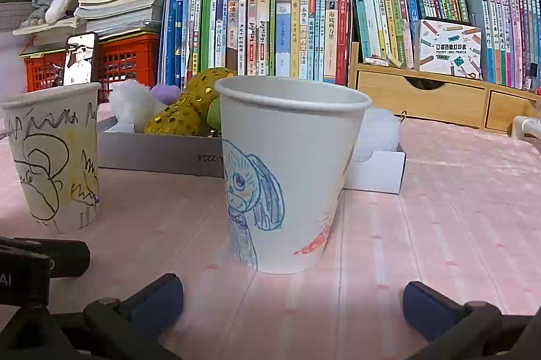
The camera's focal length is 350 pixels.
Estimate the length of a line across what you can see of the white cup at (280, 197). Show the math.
Real size ~ 10.5 cm
Edges: (272, 272), (294, 79)
Size in pixels = sqrt((294 - 272)**2 + (272 - 79)**2) = 194 px
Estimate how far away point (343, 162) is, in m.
0.156
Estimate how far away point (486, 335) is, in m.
0.074
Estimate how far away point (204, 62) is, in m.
0.611
